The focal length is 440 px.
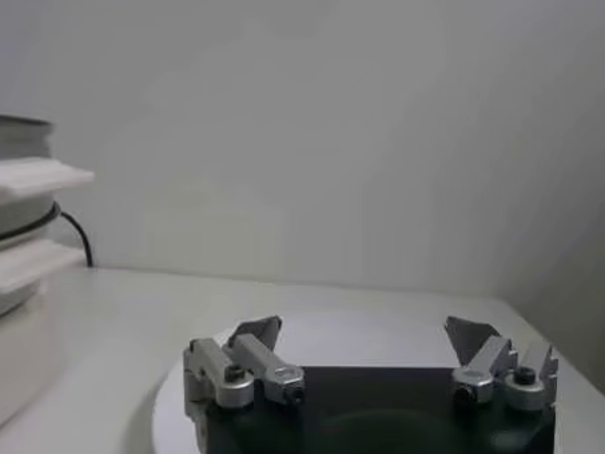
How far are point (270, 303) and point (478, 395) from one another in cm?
47.0

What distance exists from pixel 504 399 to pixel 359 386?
0.049 meters

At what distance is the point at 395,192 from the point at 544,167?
223 mm

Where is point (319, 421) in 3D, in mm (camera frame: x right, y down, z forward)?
(5, 59, 132)

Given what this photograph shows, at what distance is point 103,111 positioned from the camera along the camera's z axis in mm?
631

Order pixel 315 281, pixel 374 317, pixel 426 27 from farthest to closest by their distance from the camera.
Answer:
pixel 315 281 > pixel 426 27 > pixel 374 317

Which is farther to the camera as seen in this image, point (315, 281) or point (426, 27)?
point (315, 281)

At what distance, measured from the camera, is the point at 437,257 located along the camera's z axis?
0.655m

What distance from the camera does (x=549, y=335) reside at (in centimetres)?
67.8

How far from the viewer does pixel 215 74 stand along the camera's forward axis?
2.005 ft

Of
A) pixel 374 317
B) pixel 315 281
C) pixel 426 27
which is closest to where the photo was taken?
pixel 374 317

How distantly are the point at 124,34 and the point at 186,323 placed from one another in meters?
0.394

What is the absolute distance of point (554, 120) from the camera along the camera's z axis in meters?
0.595

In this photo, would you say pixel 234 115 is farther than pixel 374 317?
Yes

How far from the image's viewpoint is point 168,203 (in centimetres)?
65.7

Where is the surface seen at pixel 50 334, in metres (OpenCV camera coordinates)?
(-0.211, 0.090, 0.389)

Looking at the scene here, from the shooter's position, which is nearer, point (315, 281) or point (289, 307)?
point (289, 307)

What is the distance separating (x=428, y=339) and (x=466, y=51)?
39.3 centimetres

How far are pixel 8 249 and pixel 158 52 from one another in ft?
1.274

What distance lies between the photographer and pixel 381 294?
2.140ft

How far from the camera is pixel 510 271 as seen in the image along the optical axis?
2.149 ft

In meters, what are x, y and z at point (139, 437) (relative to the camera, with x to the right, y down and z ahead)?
(-0.121, 0.158, 0.341)

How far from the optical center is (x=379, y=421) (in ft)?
0.430
